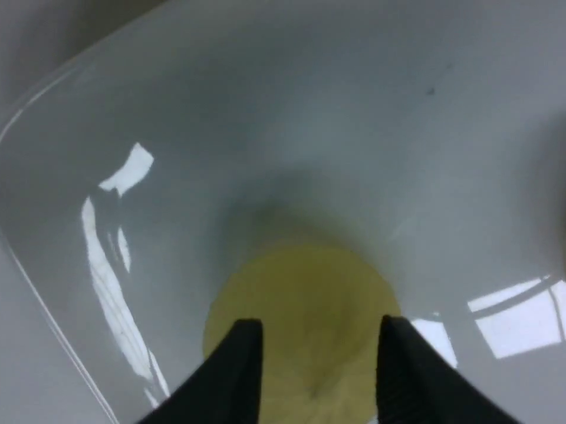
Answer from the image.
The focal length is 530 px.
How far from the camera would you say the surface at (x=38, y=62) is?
approximately 0.152 m

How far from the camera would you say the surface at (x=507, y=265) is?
approximately 0.154 m

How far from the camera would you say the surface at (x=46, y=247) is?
approximately 0.170 m

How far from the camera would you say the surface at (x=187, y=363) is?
approximately 0.177 m

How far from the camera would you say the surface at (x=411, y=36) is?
approximately 0.137 m

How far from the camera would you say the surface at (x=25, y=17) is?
approximately 0.149 m

